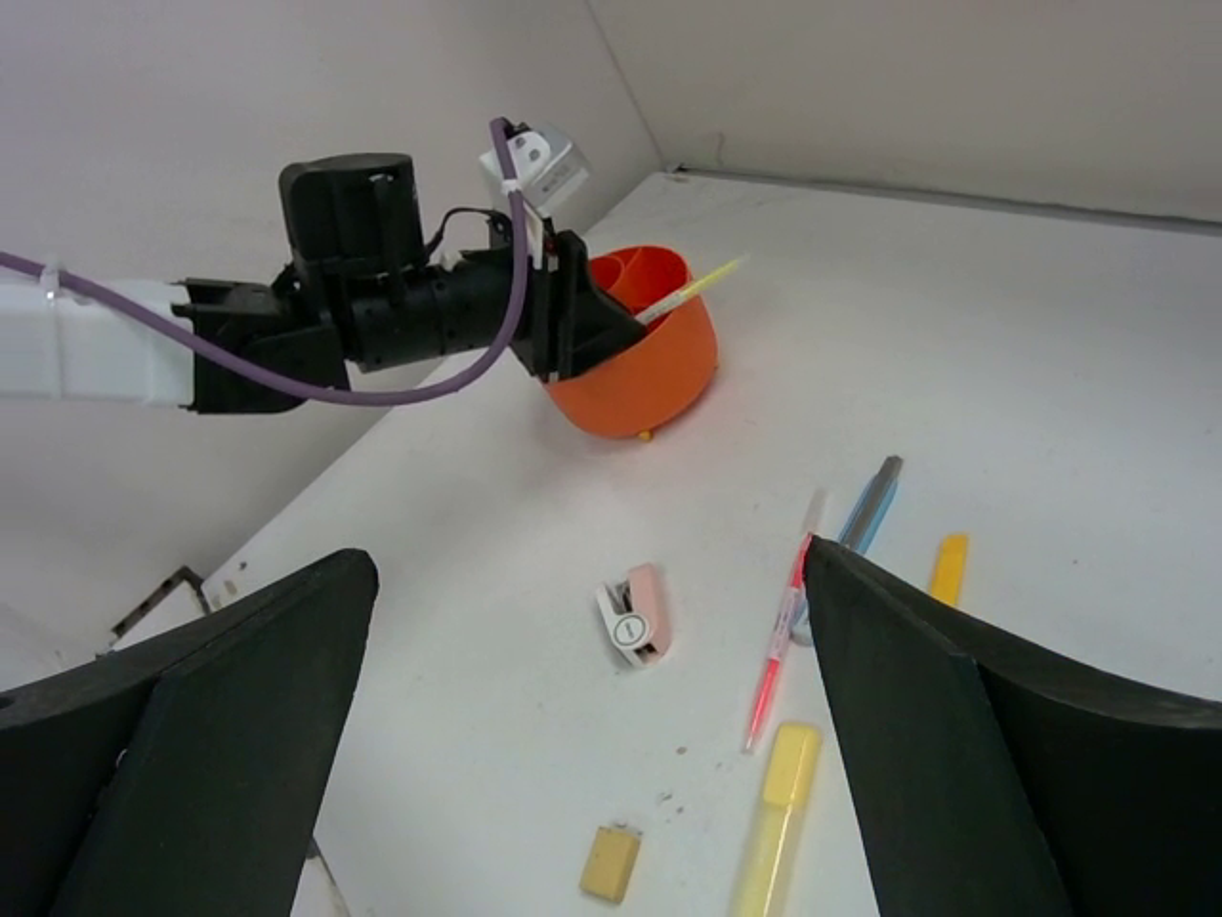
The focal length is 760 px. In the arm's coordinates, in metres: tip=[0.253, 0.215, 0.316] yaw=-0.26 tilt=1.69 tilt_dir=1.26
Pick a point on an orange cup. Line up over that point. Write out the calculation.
Orange cup: at (638, 390)
Going straight down, the gripper lands: below the image
Error right in the image ≈ -0.072 m
Error up in the image ≈ 0.361 m
Image right, in the arm's axes = (cos(yaw), sin(yaw)) = (cos(-0.26), sin(-0.26)) = (0.966, -0.257)
Image up, in the arm's axes = (-sin(yaw), cos(yaw)) = (0.257, 0.966)
Move = error right * image right + error up * image up = -0.072 * (0.966, -0.257) + 0.361 * (0.257, 0.966) = (0.023, 0.367) m
Goal = tip + move = (0.253, 0.215) + (0.023, 0.367) = (0.276, 0.582) m
Distance to move = sqrt(0.023^2 + 0.367^2) = 0.368 m
Lined up before the move (within 0.02 m)? 0.368 >= 0.02, so no
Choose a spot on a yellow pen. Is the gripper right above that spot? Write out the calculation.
Yellow pen: at (774, 839)
Going straight down, the gripper lands: below the image
Error right in the image ≈ -0.034 m
Error up in the image ≈ 0.052 m
Image right, in the arm's axes = (cos(yaw), sin(yaw)) = (cos(-0.26), sin(-0.26)) = (0.966, -0.257)
Image up, in the arm's axes = (-sin(yaw), cos(yaw)) = (0.257, 0.966)
Move = error right * image right + error up * image up = -0.034 * (0.966, -0.257) + 0.052 * (0.257, 0.966) = (-0.019, 0.059) m
Goal = tip + move = (0.253, 0.215) + (-0.019, 0.059) = (0.234, 0.274) m
Distance to move = sqrt((-0.019)^2 + 0.059^2) = 0.062 m
Lined up (within 0.02 m)? 0.062 >= 0.02, so no
